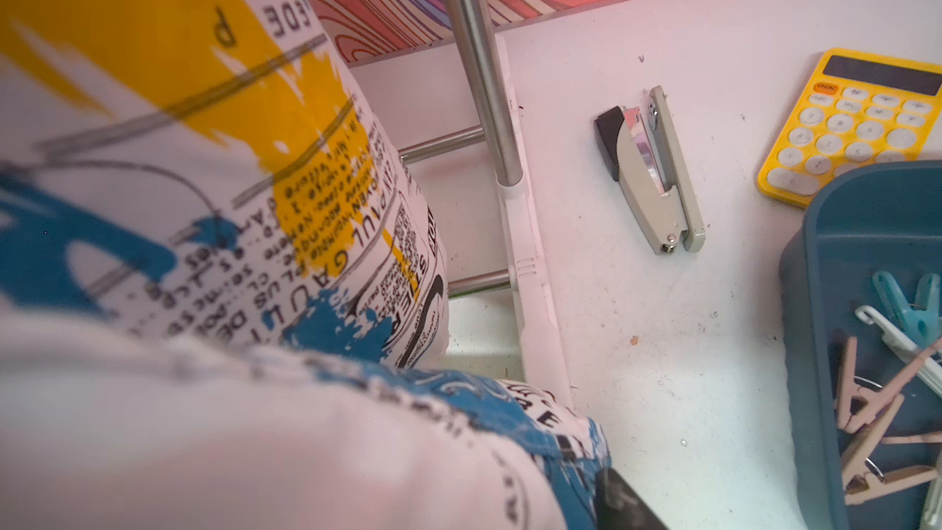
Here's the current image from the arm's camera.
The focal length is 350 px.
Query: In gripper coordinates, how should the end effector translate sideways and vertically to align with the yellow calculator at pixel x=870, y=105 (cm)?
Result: right 32.1 cm, up 8.5 cm
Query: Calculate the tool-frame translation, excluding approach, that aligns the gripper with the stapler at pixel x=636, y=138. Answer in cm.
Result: right 14.6 cm, up 6.0 cm
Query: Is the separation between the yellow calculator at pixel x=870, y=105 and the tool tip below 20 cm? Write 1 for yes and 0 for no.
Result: 0
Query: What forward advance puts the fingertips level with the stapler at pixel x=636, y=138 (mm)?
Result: 287 mm
